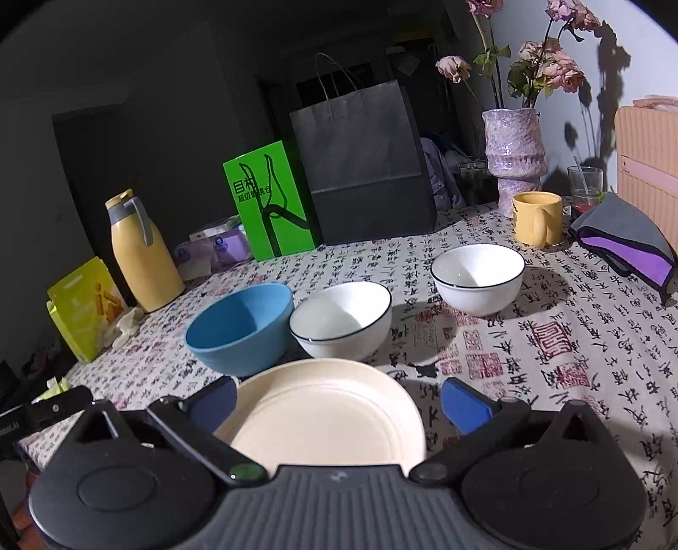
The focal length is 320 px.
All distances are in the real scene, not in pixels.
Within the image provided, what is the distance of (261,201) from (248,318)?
388 mm

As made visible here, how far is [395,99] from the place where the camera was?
515 mm

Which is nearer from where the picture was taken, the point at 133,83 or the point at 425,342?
the point at 425,342

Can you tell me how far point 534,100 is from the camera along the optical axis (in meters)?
0.46

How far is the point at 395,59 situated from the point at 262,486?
11.337 ft

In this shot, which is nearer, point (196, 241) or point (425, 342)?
point (425, 342)

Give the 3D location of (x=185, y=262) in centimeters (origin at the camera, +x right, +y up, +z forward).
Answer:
(-46.3, 13.2, 86.1)

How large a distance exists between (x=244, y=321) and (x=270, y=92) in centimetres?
402.4

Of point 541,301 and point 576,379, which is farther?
point 541,301

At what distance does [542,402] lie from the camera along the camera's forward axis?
22.9 cm

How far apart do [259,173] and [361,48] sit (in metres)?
4.09

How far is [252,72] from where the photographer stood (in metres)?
2.81

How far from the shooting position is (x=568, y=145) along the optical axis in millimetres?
778

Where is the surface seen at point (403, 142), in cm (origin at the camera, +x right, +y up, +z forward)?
(12.6, 32.6, 56.0)

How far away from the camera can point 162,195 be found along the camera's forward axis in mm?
2824

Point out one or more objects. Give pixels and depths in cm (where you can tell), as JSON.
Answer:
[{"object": "worktop", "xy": [573, 339], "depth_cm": 27.2}, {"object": "blue bowl", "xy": [240, 330]}]

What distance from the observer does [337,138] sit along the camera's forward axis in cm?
60.8

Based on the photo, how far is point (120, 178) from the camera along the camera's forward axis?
8.714 feet
